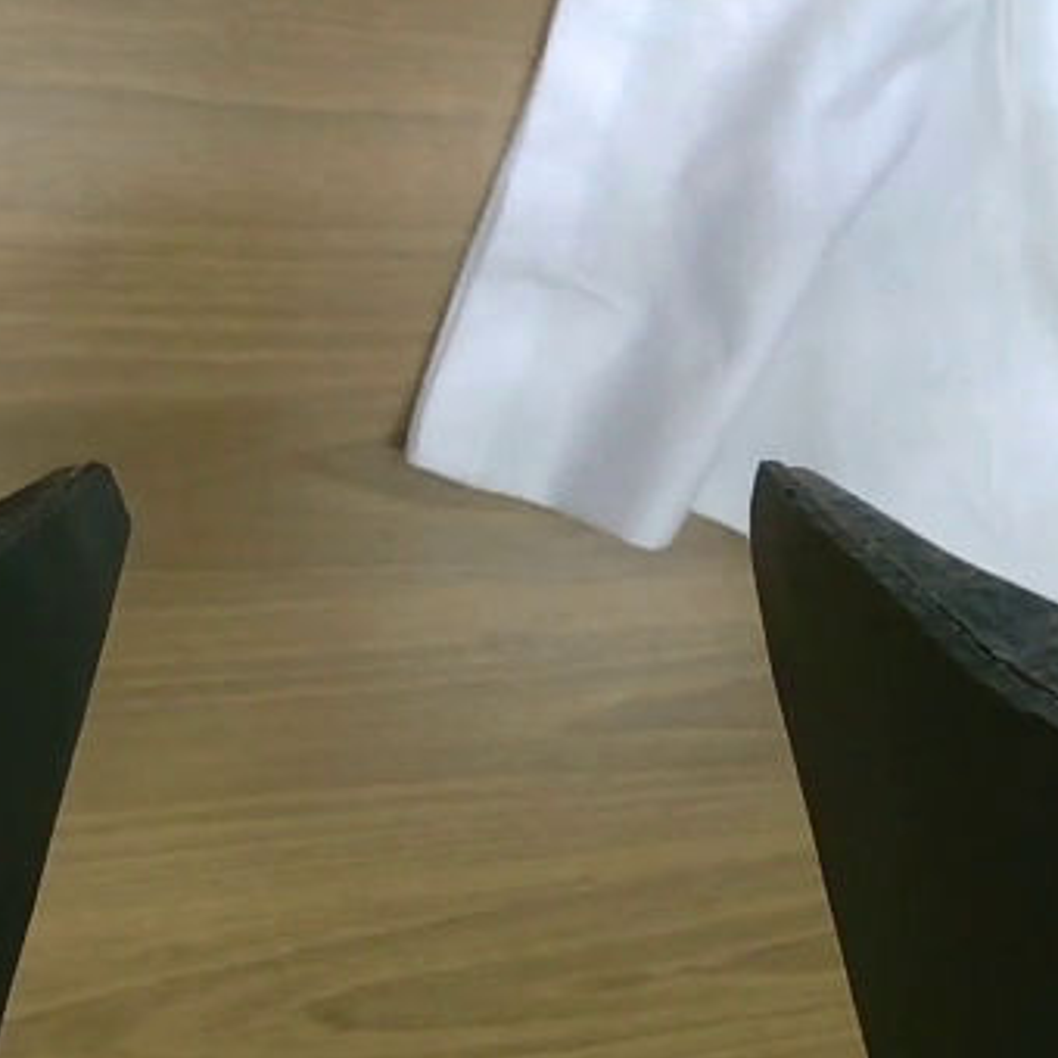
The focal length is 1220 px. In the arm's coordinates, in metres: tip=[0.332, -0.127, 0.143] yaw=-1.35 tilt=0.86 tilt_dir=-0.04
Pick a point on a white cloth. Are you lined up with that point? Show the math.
White cloth: pixel (987, 160)
Going straight down, the gripper lands at: (295, 396)
Error right in the image ≈ 0.181 m
Error up in the image ≈ 0.056 m
Image right, in the arm's axes = (cos(yaw), sin(yaw)) = (cos(-1.35), sin(-1.35)) = (0.219, -0.976)
Image up, in the arm's axes = (-sin(yaw), cos(yaw)) = (0.976, 0.219)
Move = error right × image right + error up × image up = 0.181 × (0.219, -0.976) + 0.056 × (0.976, 0.219) = (0.094, -0.164) m
New position = tip + move = (0.332, -0.127) + (0.094, -0.164) = (0.426, -0.291) m
Length of the move = √(0.094² + (-0.164)²) = 0.189 m
Lined up (within 0.02 m)? 0.189 ≥ 0.02, so no
